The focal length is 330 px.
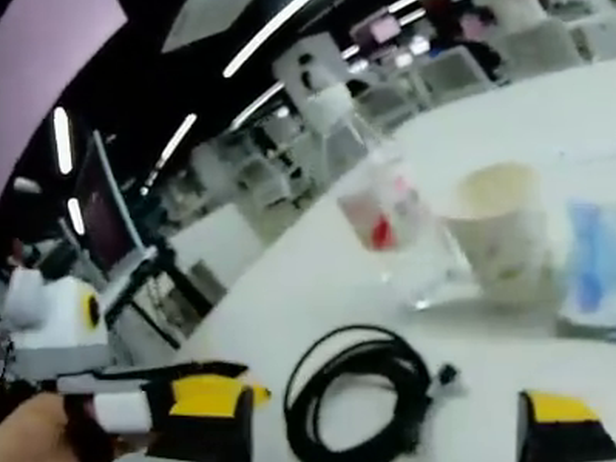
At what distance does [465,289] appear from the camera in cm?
23.1

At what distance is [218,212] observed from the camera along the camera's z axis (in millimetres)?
2031

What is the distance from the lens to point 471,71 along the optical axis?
1769 millimetres

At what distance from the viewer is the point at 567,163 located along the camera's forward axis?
10.82 inches

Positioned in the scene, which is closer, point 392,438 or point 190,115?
point 392,438

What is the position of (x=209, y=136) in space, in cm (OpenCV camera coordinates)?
(-169.6, -155.1, 516.2)

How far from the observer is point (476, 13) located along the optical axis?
193.3cm

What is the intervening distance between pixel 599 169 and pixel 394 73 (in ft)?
11.095

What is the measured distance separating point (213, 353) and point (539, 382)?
0.383 metres

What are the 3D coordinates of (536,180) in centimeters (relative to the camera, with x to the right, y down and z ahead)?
(12.5, -3.1, 14.9)

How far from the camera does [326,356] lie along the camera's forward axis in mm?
267

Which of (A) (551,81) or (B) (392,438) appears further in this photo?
(A) (551,81)

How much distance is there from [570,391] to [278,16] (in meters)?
4.821

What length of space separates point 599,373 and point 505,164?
0.473ft

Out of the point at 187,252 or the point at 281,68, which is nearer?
the point at 187,252

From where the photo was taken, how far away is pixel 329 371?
22.7cm

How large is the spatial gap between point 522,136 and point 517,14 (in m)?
2.124

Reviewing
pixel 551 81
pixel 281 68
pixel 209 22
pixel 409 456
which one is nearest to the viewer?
pixel 409 456

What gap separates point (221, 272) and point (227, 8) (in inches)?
104.59

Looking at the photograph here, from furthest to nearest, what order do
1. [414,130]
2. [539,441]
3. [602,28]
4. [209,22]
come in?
[209,22]
[602,28]
[414,130]
[539,441]

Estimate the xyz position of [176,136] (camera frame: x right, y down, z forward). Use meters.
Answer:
(-2.230, -1.541, 4.991)

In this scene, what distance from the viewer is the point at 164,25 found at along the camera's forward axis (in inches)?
99.64

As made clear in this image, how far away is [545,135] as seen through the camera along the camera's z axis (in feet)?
1.186
